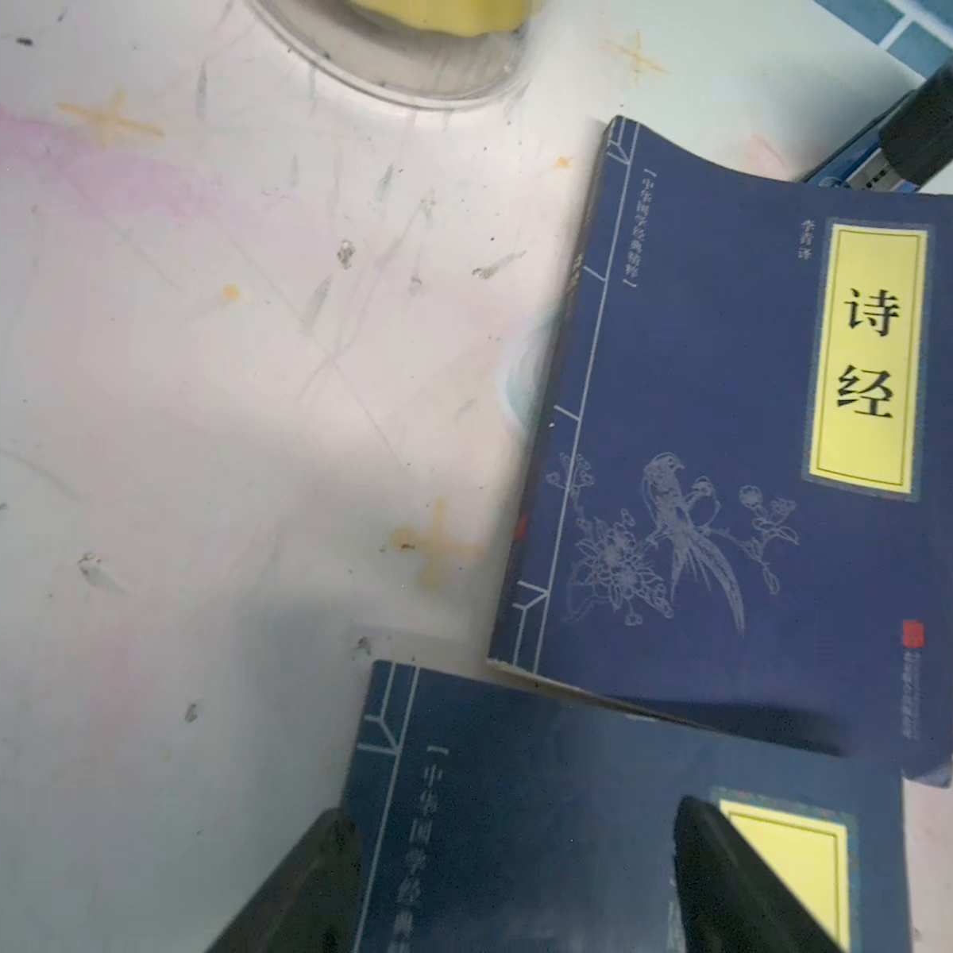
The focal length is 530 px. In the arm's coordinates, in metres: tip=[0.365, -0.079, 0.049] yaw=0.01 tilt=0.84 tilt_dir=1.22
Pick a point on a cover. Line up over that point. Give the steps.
Cover: pixel (733, 564)
Going straight down, the gripper lands at: (473, 787)
Offset right in the image ≈ 0.076 m
Offset up in the image ≈ 0.051 m
Image right, in the arm's axes = (cos(yaw), sin(yaw)) = (cos(0.01), sin(0.01)) = (1.000, 0.010)
Image up, in the arm's axes = (-sin(yaw), cos(yaw)) = (-0.010, 1.000)
Move = offset right × image right + offset up × image up = 0.076 × (1.000, 0.010) + 0.051 × (-0.010, 1.000) = (0.075, 0.052) m
New position = tip + move = (0.365, -0.079) + (0.075, 0.052) = (0.440, -0.027) m
Distance to move = √(0.075² + 0.052²) = 0.091 m
Lined up before moving (within 0.02 m)? 0.091 ≥ 0.02, so no
